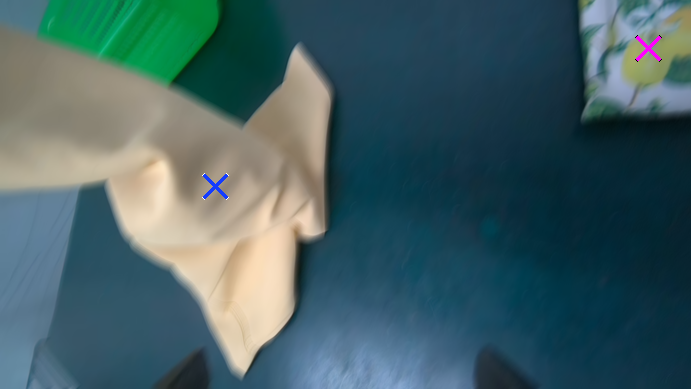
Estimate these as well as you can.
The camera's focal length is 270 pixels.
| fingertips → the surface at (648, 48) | 21.6 centimeters. |
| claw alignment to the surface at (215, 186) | 7.5 centimeters to the left; 2.4 centimeters up. |
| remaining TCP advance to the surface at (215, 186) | 9.8 centimeters. |
